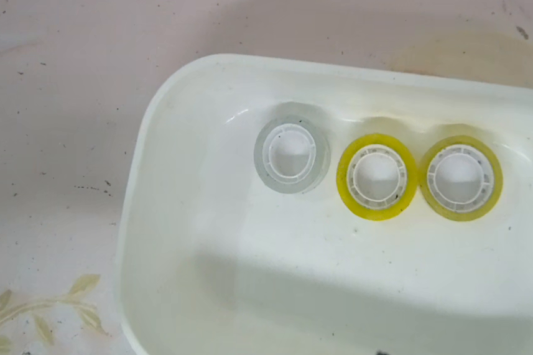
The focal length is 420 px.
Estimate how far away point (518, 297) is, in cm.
24.3
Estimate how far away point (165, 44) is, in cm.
31.9
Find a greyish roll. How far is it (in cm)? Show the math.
Position in the image: (262, 163)
Edge pixels: (254, 153), (328, 153)
Size in pixels = 328 − 254 = 74 px
Actual size ≈ 5.1 cm
Depth = focal length × actual size ÷ size in pixels = 420 × 5.1 ÷ 74 = 28.9 cm
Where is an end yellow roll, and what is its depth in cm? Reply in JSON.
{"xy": [494, 177], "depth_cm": 24.4}
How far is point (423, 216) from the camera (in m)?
0.261
